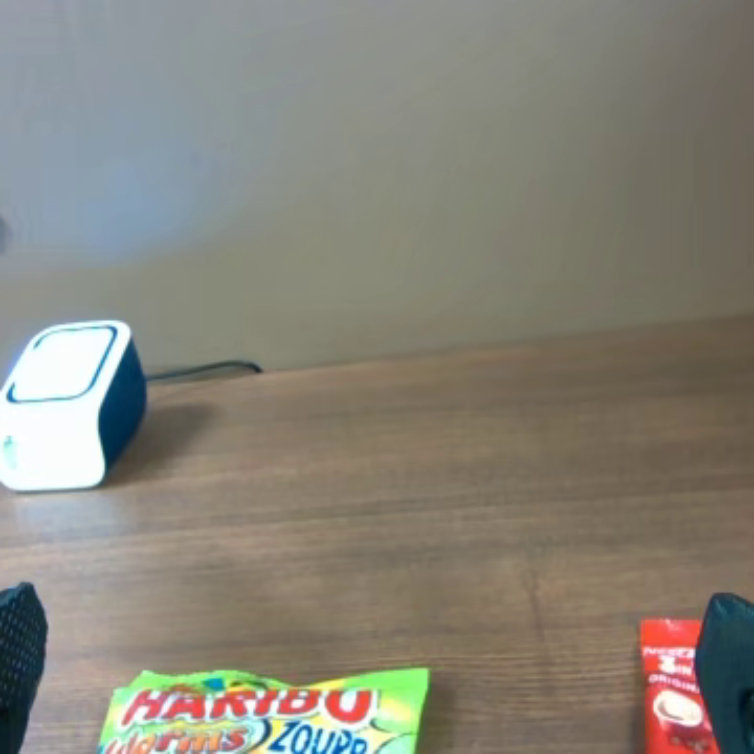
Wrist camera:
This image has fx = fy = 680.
If you set aside whichever of the red-orange plastic packet at (677, 711) and the white barcode scanner is farther from the camera, is the white barcode scanner what remains?
Options: yes | no
no
Suppose a person claims the white barcode scanner is closer to the lens than the red-orange plastic packet at (677, 711). Is that person right or wrong?
Options: right | wrong
wrong
If the white barcode scanner and the red-orange plastic packet at (677, 711) traded places, would the red-orange plastic packet at (677, 711) end up to the left or right of the white barcode scanner?
Options: right | left
left
With the photo rotated by two full turns, is the red-orange plastic packet at (677, 711) to the right or left of the white barcode scanner?
Options: right | left
right
